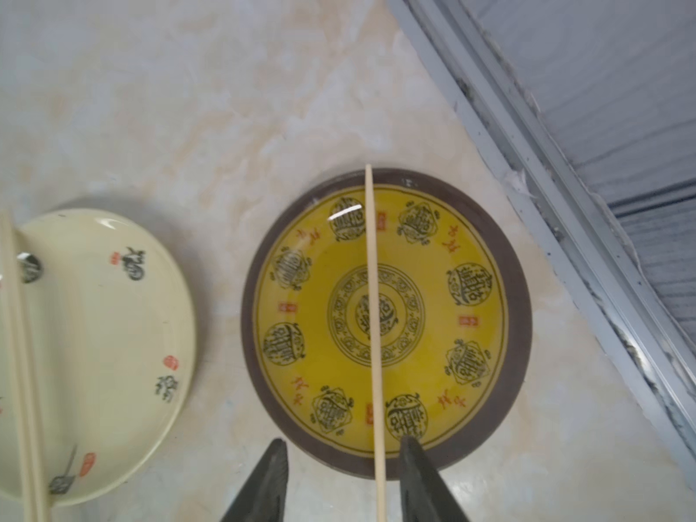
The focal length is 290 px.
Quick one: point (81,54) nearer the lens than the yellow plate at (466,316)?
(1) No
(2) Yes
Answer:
(1) No
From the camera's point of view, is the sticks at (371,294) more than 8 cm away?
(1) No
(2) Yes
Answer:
(2) Yes
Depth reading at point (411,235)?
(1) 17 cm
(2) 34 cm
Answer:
(1) 17 cm
